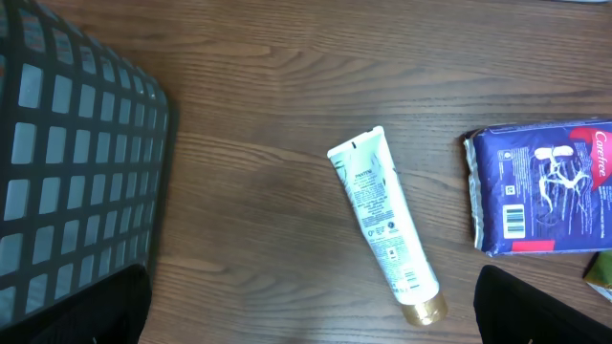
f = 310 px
[request] Is the small barcode at pixel (513, 220) sitting left or right of the fingertips? Tell me briefly.
[reply] Should be right.
[request] Given the gripper's current pointing direction, how far ahead of the fingertips is the small barcode at pixel (513, 220)? Tell me briefly.
[reply] 0.178 m ahead.
